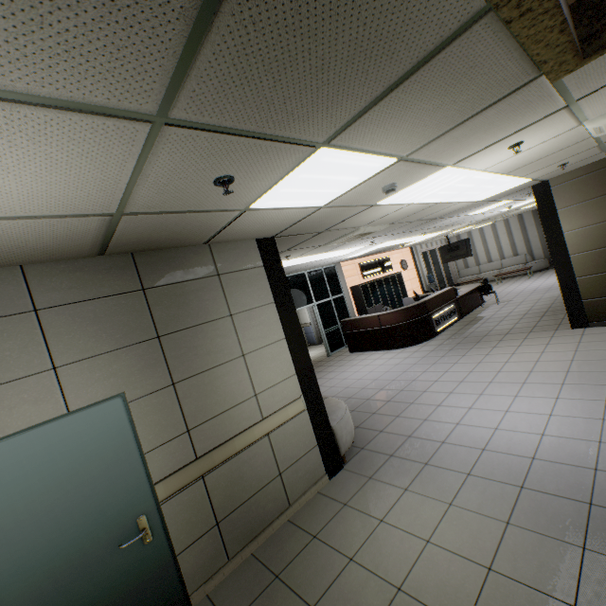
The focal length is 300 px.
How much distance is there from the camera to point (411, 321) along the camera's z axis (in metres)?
9.09

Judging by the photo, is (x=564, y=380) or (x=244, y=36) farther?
(x=564, y=380)

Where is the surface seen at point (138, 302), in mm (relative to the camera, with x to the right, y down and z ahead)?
(-1583, -5, 2920)

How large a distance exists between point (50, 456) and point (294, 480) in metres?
2.49

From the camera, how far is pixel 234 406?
3.35 meters

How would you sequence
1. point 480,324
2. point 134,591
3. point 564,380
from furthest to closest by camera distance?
point 480,324 > point 564,380 > point 134,591

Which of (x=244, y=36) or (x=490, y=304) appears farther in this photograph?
(x=490, y=304)

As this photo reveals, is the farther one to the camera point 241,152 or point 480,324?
point 480,324

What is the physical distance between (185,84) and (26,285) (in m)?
2.30

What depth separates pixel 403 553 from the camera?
8.71 ft

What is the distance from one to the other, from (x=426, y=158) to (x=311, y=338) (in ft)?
39.9

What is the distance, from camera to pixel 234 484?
3197 mm

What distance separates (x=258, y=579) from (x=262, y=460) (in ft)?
3.28

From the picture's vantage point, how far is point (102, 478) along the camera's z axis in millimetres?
2361

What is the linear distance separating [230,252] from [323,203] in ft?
4.13

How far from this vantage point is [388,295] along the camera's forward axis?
13.4 metres

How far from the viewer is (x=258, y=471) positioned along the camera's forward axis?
3396 millimetres

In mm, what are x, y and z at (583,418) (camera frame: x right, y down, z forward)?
(3417, 1412, 3688)

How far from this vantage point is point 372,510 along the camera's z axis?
324 cm

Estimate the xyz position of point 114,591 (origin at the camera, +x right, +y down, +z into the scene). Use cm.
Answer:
(-143, 219, 230)

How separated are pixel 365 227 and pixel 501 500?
167 inches

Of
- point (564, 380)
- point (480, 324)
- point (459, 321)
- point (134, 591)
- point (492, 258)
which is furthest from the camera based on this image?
point (492, 258)

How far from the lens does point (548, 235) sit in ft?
21.8
